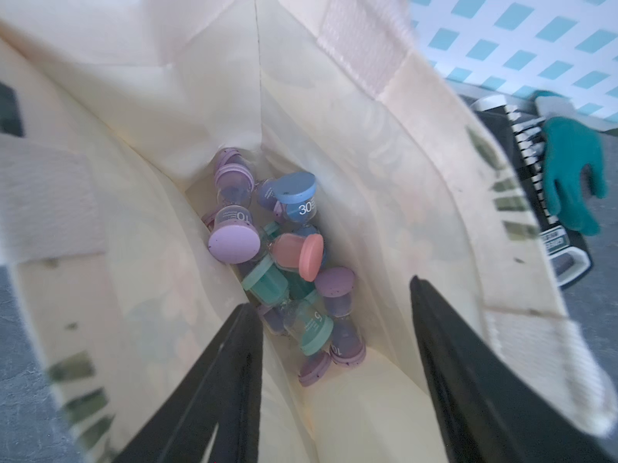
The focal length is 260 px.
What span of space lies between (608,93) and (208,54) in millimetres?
612

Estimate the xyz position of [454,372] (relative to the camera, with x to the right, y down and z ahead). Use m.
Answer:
(0.038, 0.034, 0.069)

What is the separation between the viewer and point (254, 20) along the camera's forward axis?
13.1 centimetres

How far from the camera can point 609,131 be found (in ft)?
1.525

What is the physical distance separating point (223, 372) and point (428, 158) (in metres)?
0.111

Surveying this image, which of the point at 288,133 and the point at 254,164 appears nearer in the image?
the point at 288,133

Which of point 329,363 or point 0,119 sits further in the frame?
point 329,363

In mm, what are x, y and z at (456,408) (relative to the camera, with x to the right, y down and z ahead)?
(41, 46, 74)

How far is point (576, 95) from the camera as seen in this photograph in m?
0.425

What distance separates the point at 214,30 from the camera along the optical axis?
0.430 feet

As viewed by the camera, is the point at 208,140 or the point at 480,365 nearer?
the point at 480,365

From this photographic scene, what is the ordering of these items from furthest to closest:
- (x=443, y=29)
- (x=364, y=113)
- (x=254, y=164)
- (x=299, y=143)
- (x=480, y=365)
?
(x=443, y=29)
(x=254, y=164)
(x=299, y=143)
(x=364, y=113)
(x=480, y=365)

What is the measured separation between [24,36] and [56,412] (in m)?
0.310

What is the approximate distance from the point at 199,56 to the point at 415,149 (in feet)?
0.415

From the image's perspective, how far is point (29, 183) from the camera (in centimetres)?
7.8

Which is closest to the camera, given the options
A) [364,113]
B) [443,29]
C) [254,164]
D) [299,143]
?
[364,113]

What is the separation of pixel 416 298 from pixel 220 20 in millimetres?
152

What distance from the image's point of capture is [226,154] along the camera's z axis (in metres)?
0.246

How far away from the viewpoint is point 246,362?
0.281 feet

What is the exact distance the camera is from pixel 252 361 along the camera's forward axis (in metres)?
0.088

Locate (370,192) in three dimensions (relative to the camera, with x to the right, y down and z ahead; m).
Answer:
(0.039, -0.024, 0.166)

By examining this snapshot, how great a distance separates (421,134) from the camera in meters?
0.111

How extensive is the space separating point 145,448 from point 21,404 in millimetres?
324
